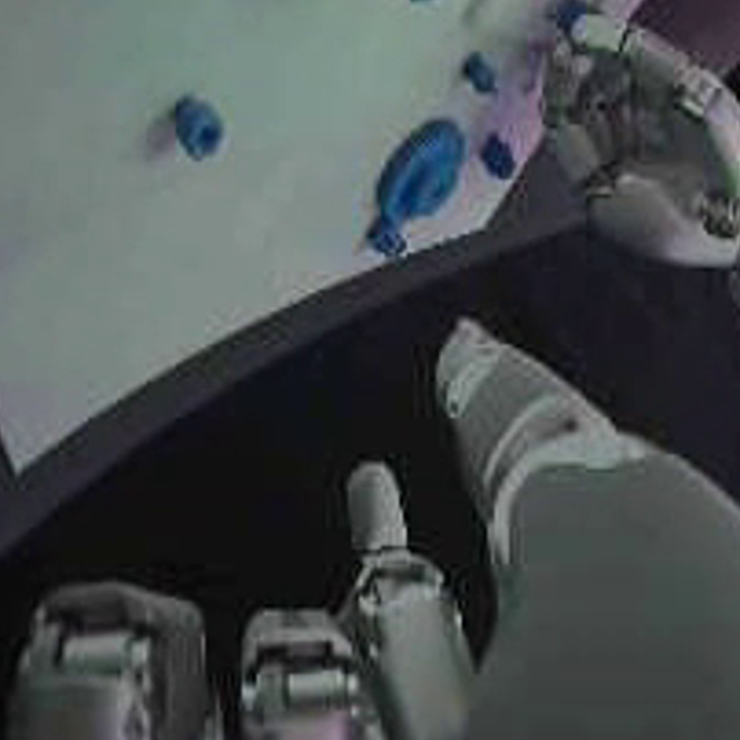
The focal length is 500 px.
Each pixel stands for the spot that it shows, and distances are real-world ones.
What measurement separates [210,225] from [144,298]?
0.121 ft

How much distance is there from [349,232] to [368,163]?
0.046m

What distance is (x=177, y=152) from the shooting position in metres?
0.172

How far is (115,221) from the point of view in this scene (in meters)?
0.172

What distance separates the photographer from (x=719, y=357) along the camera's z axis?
1.361 m

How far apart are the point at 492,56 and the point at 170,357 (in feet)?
0.695

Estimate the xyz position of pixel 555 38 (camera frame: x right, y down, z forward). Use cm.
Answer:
(9.6, -16.6, 27.0)

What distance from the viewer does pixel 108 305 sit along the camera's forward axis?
199mm

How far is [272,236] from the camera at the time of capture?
25.8cm

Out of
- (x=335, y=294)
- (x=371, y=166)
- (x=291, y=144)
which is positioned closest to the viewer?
(x=291, y=144)

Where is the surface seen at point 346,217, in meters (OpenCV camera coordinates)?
(-0.015, -0.071, 0.295)

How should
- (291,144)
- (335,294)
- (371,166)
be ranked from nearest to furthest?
(291,144), (371,166), (335,294)

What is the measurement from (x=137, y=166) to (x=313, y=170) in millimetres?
97

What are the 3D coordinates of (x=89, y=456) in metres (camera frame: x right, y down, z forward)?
(-0.159, 0.028, 0.264)

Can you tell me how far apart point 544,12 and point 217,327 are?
0.718ft

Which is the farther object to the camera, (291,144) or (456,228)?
(456,228)

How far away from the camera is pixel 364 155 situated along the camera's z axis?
265 mm

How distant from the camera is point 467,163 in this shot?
34.0 cm

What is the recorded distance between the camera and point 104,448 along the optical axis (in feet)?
0.896

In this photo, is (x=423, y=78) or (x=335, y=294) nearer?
(x=423, y=78)

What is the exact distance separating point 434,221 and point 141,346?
224 mm

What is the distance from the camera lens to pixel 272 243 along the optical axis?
0.263 metres
